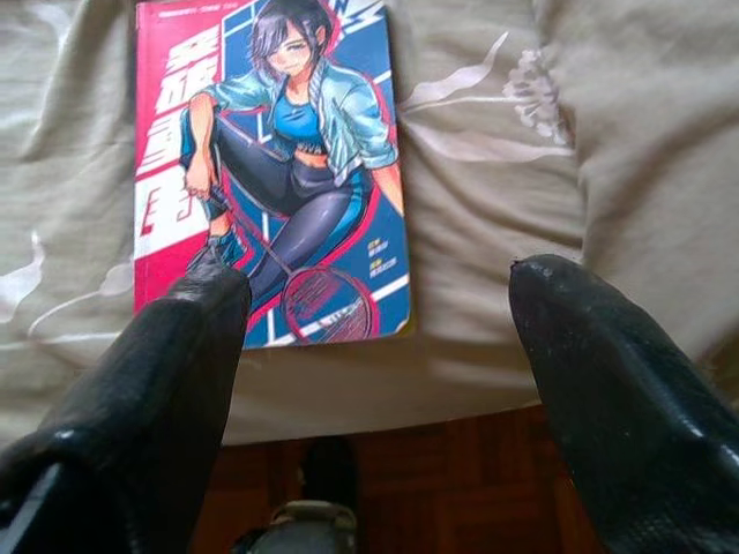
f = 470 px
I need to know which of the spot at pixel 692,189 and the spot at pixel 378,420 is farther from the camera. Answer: spot at pixel 378,420
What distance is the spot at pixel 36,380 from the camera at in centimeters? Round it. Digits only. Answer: 25
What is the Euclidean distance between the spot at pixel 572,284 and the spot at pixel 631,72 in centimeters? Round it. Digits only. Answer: 18
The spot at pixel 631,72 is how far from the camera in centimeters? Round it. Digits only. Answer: 21
